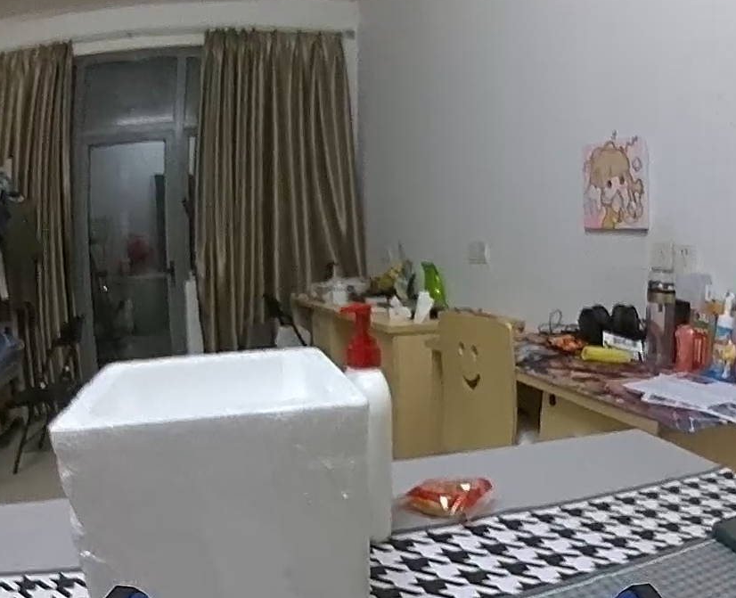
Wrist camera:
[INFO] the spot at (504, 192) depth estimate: 2.3 m.
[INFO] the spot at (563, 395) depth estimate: 1.0 m.
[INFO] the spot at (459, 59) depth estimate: 2.6 m.
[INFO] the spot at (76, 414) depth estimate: 0.3 m.
